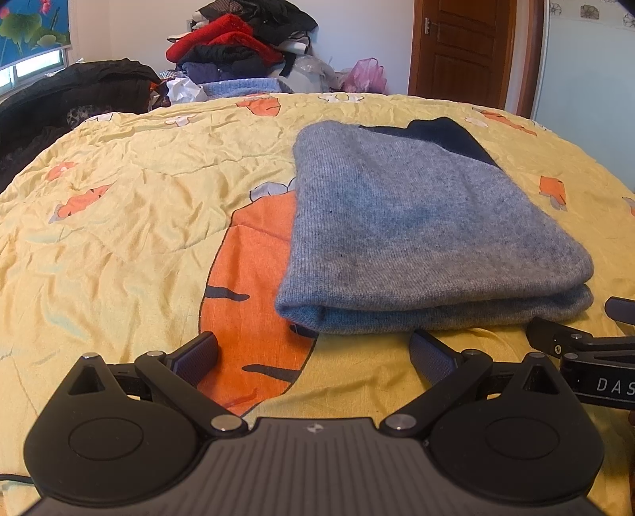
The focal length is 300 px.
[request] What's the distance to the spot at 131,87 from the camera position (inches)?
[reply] 24.0 inches
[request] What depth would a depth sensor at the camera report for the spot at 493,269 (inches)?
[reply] 6.0 inches
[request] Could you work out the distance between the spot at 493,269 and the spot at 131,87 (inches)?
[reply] 36.4 inches
